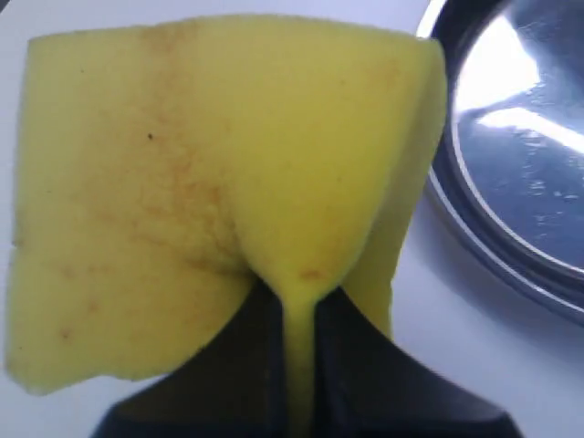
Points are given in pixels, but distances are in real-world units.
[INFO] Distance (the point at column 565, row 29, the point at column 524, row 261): 129 millimeters
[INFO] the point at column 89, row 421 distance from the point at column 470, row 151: 285 millimeters
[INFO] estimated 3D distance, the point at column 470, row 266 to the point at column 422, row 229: 32 millimeters
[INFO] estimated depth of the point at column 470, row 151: 251 millimeters
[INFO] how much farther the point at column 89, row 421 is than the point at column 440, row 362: 49 millimeters
